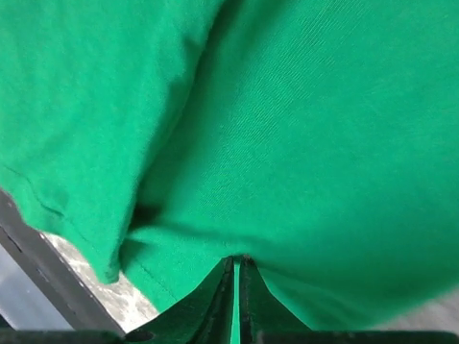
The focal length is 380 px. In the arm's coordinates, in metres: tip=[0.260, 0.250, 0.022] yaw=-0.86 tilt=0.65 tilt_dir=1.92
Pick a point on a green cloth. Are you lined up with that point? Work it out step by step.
Green cloth: pixel (350, 139)
Going straight down, the gripper lands at: (249, 254)
Error right in the picture ≈ 0.033 m
Error up in the picture ≈ 0.058 m
Picture right, in the arm's axes = (cos(yaw), sin(yaw)) = (cos(-0.86), sin(-0.86)) = (0.652, -0.758)
Picture up, in the arm's axes = (-sin(yaw), cos(yaw)) = (0.758, 0.652)
Move = error right · picture right + error up · picture up = 0.033 · (0.652, -0.758) + 0.058 · (0.758, 0.652) = (0.065, 0.013) m
Target = tip + move = (0.260, 0.250) + (0.065, 0.013) = (0.325, 0.263) m
Length of the move = √(0.065² + 0.013²) = 0.066 m
Lined up (within 0.02 m)? 0.066 ≥ 0.02, so no
